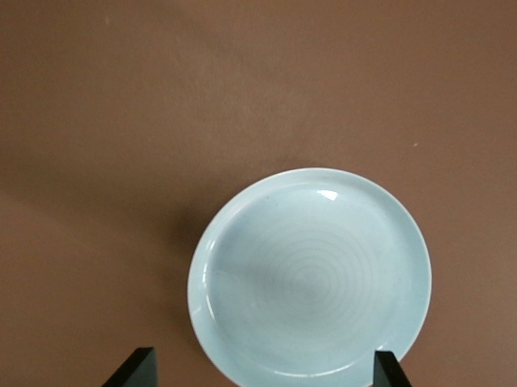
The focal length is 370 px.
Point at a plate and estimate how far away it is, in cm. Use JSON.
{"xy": [311, 281], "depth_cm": 28.8}
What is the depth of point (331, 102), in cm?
27.3
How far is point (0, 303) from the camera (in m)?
0.268
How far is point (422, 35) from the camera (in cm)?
27.3
